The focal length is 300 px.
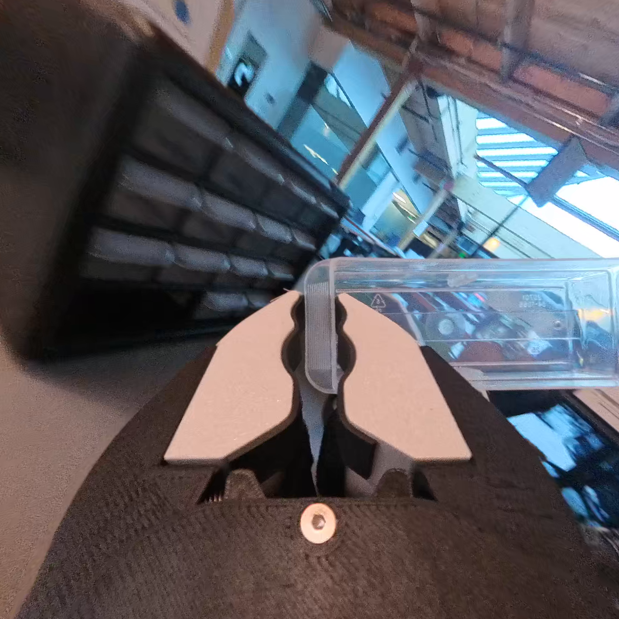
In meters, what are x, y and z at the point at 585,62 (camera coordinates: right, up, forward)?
(2.854, 2.533, 3.034)

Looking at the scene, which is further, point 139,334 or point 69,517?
point 139,334

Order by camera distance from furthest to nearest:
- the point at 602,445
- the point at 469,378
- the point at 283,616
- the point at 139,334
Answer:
the point at 602,445 > the point at 139,334 > the point at 469,378 > the point at 283,616

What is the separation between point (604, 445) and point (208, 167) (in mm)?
830

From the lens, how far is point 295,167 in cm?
25.8

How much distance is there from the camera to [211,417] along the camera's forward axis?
2.83 inches

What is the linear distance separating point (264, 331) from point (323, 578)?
6.9 cm

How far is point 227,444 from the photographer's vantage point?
0.215 ft

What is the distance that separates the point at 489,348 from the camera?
14.7cm

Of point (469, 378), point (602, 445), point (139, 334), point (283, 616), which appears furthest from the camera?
point (602, 445)

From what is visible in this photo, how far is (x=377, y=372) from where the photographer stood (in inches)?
3.28

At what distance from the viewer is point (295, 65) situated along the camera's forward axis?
5134 millimetres

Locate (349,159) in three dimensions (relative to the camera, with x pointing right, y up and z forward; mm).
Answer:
(646, 2330, 4722)

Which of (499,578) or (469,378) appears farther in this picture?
(469,378)

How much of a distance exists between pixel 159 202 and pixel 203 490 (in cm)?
19.7

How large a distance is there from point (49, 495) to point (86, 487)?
0.490 feet

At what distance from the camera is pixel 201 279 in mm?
287

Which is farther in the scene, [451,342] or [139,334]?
[139,334]

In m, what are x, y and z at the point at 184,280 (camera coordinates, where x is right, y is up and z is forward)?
(-0.110, 0.025, 0.272)

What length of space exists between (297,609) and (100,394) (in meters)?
0.234

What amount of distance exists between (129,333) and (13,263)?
0.088 m

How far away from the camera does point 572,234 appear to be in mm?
4410

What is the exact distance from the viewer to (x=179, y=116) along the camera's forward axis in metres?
0.173
